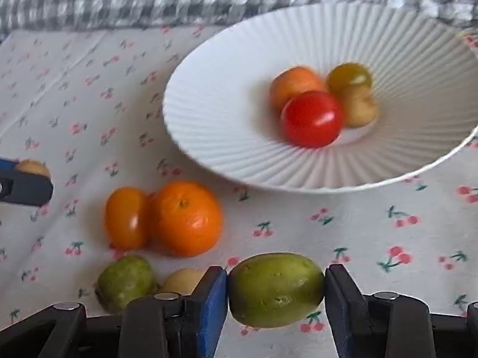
### If I tell a helper to swap the green fruit at [271, 288] with the tan fruit at [360, 108], in which direction would they carry the green fruit at [271, 288] across the image, right or left?
right

### Which direction word would guide someone correctly about where the orange at [186, 214] is relative to the green fruit at [271, 288], right or left?
left

### Would the tan fruit at [360, 108] sit on the right once the photo is rotated through 180 degrees?
no

